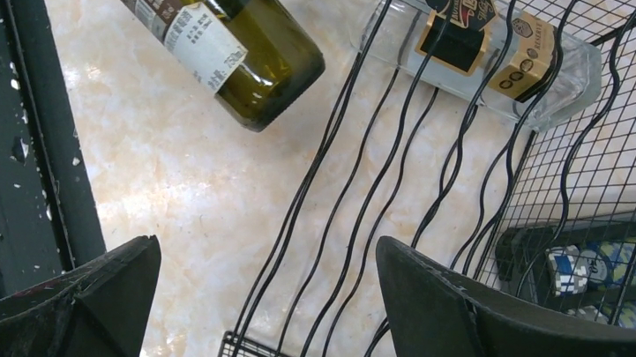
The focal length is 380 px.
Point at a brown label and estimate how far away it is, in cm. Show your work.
Position in the image: (520, 79)
Edge pixels: (513, 98), (542, 20)
Apparent span = sqrt((542 - 513)^2 + (98 - 20)^2) = 83 px
Physical span: about 6.3 cm
Distance = focal length * physical span / apparent span = 380 * 6.3 / 83 = 28.8 cm
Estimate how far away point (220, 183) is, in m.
0.359
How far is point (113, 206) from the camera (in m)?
0.356
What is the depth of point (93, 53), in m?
0.363
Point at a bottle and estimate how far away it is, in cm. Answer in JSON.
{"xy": [218, 19], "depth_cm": 22.1}
